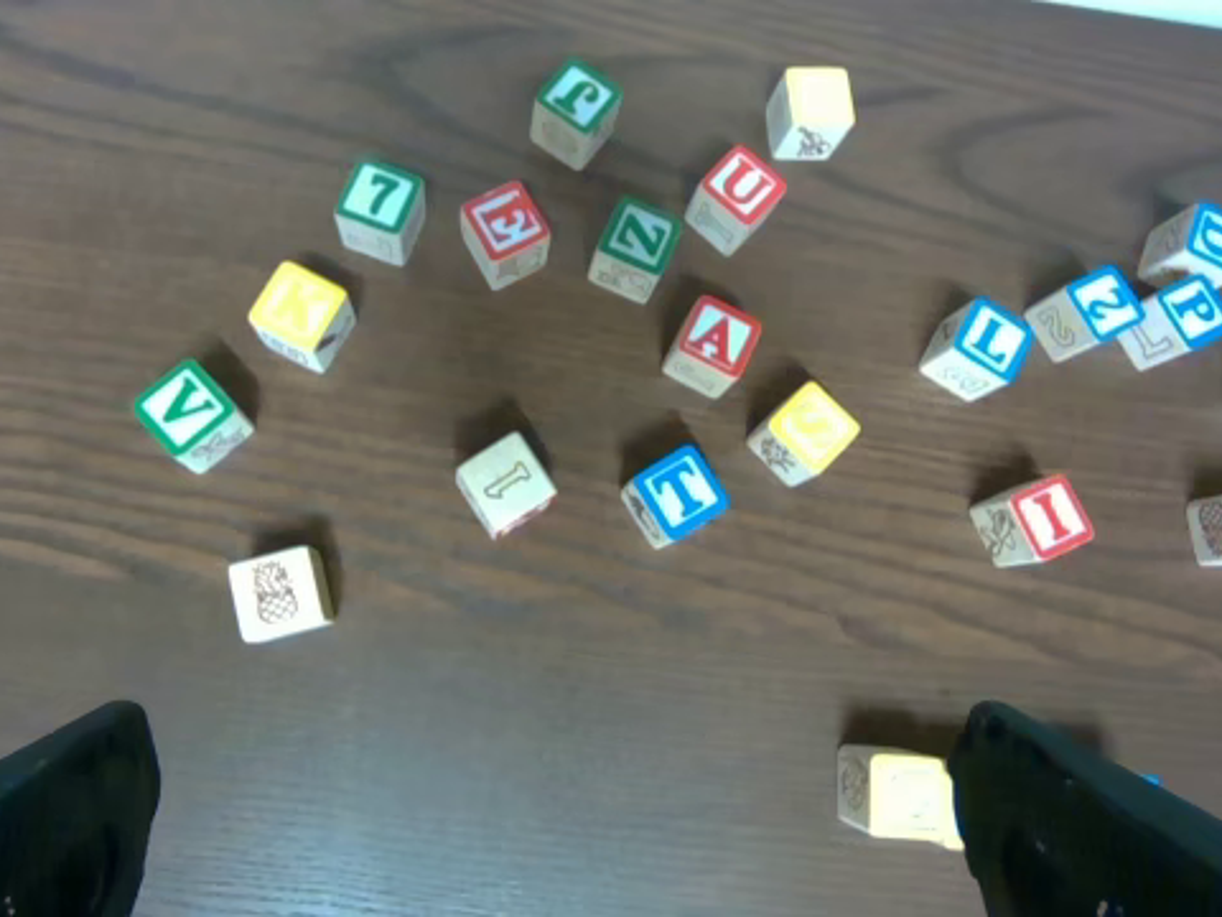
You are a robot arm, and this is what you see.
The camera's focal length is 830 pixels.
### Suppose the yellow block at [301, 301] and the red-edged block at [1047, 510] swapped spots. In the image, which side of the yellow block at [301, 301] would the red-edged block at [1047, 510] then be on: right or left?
left

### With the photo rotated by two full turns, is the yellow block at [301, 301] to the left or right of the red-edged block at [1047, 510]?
left

